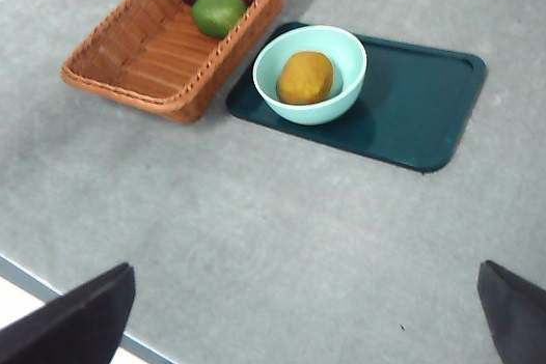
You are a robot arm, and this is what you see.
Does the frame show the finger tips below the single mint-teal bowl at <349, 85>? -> Yes
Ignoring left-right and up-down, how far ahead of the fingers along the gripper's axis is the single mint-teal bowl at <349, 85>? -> 15.7 inches
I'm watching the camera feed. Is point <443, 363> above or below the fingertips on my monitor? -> Below
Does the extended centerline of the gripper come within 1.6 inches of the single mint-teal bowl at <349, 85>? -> No
